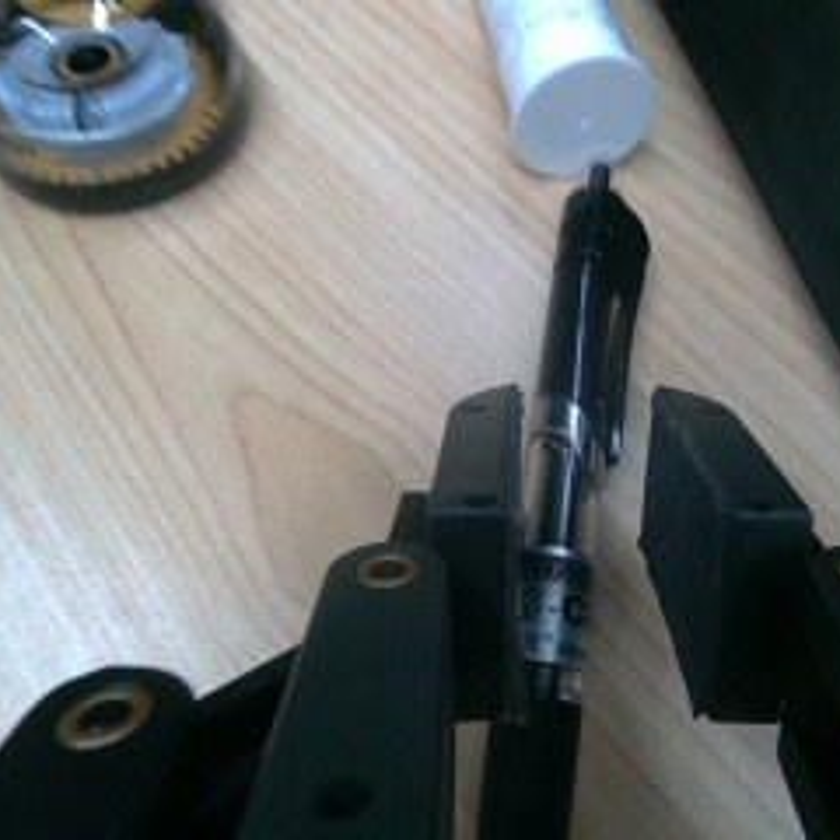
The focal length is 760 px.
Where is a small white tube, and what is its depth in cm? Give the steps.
Position in the image: (575, 78)
Edge pixels: (505, 94), (637, 61)
Span in pixels = √((637 - 505)² + (94 - 61)²) = 136 px
Actual span ≈ 2.3 cm
Depth = focal length × actual span / span in pixels = 760 × 2.3 / 136 = 12.9 cm
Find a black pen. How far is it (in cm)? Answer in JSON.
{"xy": [575, 442], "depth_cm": 9.6}
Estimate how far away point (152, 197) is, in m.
0.136
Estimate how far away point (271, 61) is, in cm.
15.6
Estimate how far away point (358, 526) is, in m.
0.114
